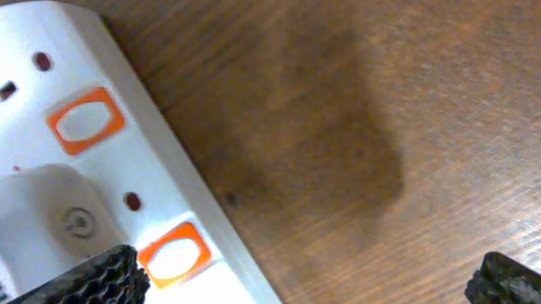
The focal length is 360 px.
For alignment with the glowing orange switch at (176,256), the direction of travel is left.
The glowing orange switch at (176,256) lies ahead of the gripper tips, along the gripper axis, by 20 mm.
